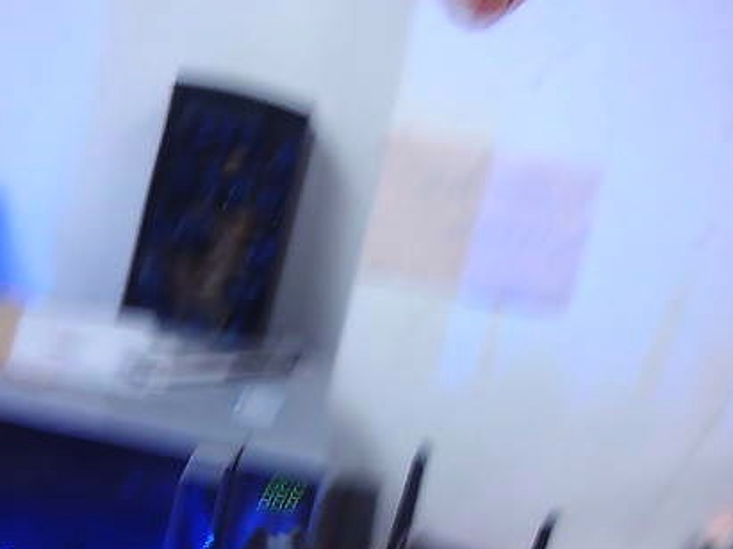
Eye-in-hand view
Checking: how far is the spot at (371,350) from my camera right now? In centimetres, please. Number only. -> 114.0
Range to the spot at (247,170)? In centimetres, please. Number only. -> 120.5
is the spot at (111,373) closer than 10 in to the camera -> No
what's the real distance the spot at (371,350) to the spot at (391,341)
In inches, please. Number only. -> 1.2
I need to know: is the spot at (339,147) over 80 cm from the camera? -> Yes
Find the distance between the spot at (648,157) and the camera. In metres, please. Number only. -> 1.079
